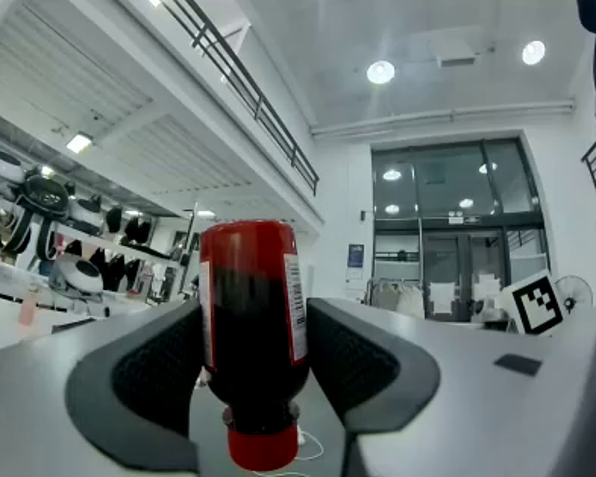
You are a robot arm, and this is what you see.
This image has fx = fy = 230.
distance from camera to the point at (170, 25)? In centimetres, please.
106.6 centimetres
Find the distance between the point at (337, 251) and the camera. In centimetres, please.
465.6 centimetres
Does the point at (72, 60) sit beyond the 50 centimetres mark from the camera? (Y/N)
Y
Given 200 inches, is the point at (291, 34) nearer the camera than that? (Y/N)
Y
